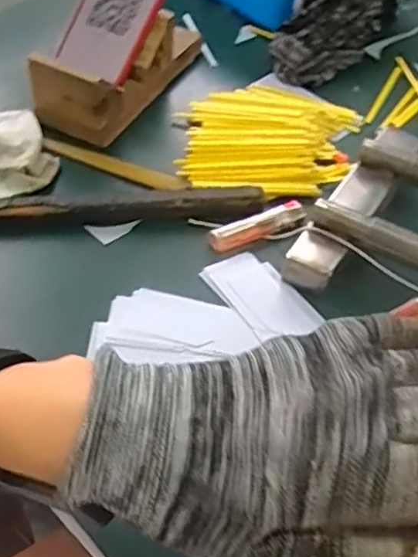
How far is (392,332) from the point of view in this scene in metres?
0.22

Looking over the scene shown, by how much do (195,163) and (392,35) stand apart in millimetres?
336

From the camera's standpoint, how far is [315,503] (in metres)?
0.18

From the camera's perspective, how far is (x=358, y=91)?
68.6 cm

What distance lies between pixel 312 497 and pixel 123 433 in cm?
6.3

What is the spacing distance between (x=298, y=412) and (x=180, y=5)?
68.4 centimetres

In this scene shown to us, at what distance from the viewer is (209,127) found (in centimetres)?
61.3

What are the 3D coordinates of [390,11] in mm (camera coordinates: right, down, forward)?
(198, -292, 779)

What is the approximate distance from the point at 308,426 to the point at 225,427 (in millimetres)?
26

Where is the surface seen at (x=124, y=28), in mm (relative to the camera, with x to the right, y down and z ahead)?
(-85, -236, 631)

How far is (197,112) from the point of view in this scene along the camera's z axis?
2.069 ft

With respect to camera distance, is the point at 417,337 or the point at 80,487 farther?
the point at 417,337

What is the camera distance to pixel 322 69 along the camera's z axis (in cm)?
69.5

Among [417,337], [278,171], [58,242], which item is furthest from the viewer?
[278,171]

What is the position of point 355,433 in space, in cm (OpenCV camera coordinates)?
(4.5, 4.8, 18.8)

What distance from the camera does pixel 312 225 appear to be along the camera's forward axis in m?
0.52

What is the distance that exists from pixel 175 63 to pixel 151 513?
571mm

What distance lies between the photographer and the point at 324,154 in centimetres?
59.9

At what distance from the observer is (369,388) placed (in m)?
0.20

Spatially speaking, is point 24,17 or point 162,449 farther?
point 24,17

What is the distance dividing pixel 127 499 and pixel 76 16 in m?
0.56

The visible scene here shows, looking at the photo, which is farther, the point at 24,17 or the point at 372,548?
the point at 24,17

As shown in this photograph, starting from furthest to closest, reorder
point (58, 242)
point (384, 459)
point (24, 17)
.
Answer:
point (24, 17)
point (58, 242)
point (384, 459)
